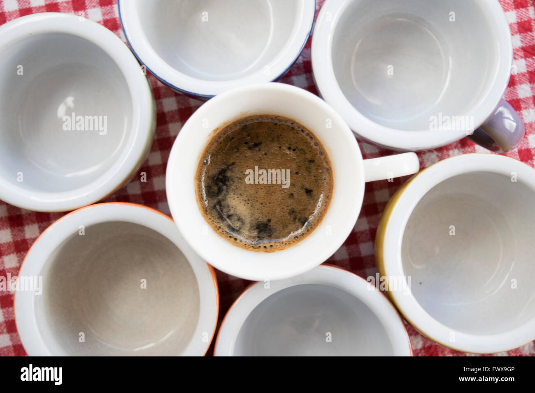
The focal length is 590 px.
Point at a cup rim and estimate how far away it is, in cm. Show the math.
Pixel: (105, 216)
Edges: (19, 268), (214, 271)
Apparent span = sqrt((214 - 19)^2 + (271 - 268)^2) = 195 px
True span: about 6.5 cm
Distance from the camera = focal length * true span / apparent span = 590 * 6.5 / 195 = 19.7 cm
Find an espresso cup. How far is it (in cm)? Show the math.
Pixel: (340, 170)
Edges: (167, 192), (417, 162)
Apparent span = sqrt((417 - 167)^2 + (192 - 162)^2) = 252 px
True span: about 7.7 cm
Distance from the camera = focal length * true span / apparent span = 590 * 7.7 / 252 = 18.0 cm
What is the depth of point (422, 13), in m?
0.226
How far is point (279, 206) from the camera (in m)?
0.201
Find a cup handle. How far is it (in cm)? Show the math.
Pixel: (391, 167)
Edges: (364, 172), (419, 161)
Apparent span = sqrt((419 - 364)^2 + (172 - 161)^2) = 56 px
True span: about 1.7 cm
Distance from the camera = focal length * true span / apparent span = 590 * 1.7 / 56 = 17.9 cm
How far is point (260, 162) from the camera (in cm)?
20.2
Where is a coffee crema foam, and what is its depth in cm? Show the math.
Pixel: (260, 199)
Edges: (203, 215), (324, 149)
Apparent span = sqrt((324 - 203)^2 + (215 - 149)^2) = 138 px
True span: about 4.7 cm
Distance from the camera = focal length * true span / apparent span = 590 * 4.7 / 138 = 20.1 cm
